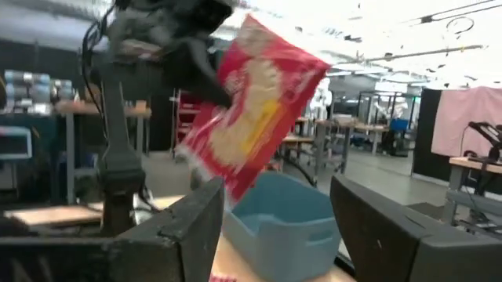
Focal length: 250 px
Please report the left/right offset of the basket seen at (x=286, y=227) from the gripper. (in centimeters) Digits only. Positive means right.
4.0

The basket seen at (x=286, y=227) - up or down from the gripper axis in the wrist image?
down

